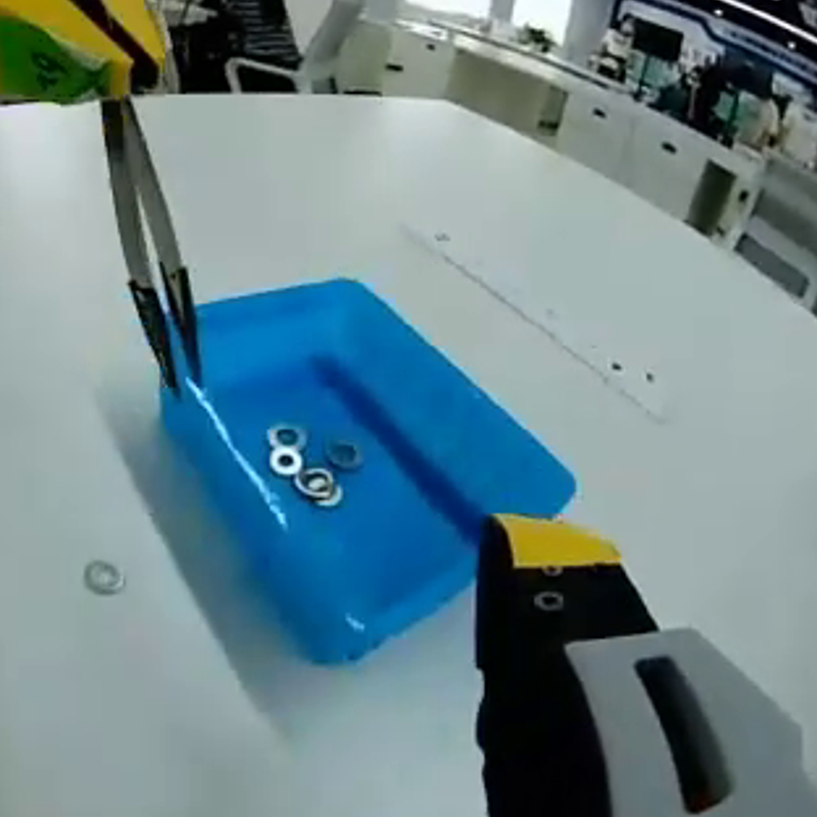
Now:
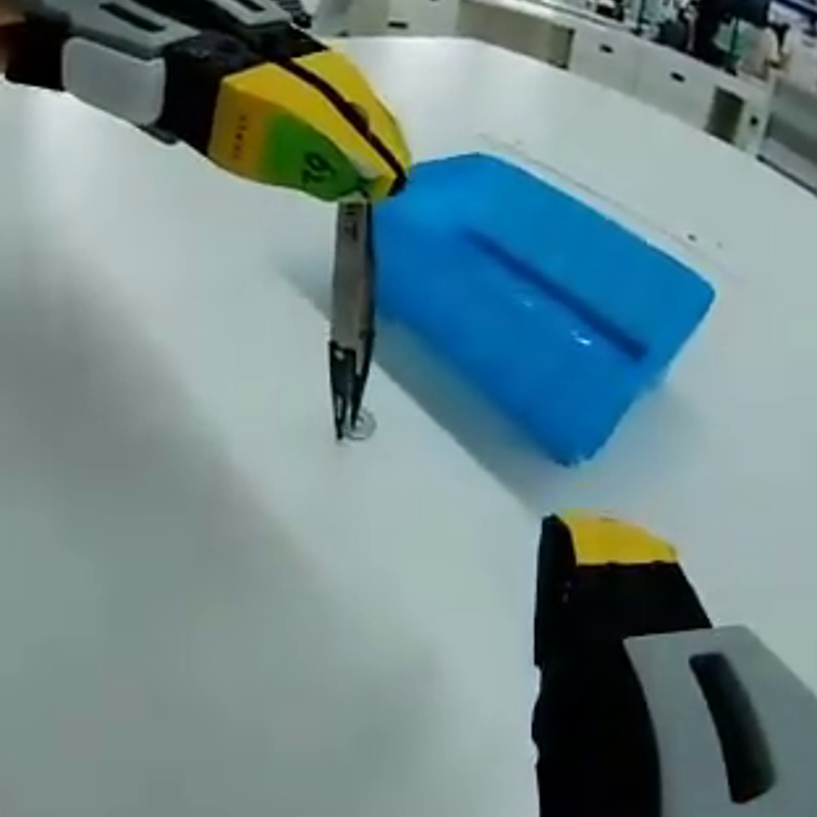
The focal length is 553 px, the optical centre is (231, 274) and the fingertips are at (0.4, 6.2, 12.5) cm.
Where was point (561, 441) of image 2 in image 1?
[315, 643]
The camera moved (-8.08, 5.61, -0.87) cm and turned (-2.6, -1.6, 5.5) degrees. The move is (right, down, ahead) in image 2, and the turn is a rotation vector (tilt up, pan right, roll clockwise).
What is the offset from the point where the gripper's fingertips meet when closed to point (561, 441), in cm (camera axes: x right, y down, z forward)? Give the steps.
In image 1: (315, 643)
Lens distortion: too large to triangulate
Depth ~ 17.8 cm
Right of the camera ~ 12.7 cm
Down from the camera ~ 6.4 cm
Offset = (right, down, depth) - fingertips = (12.7, 6.4, 17.8) - (0.4, 6.2, 12.5) = (12.3, 0.2, 5.3) cm
Would closing now pinch that exact spot? no
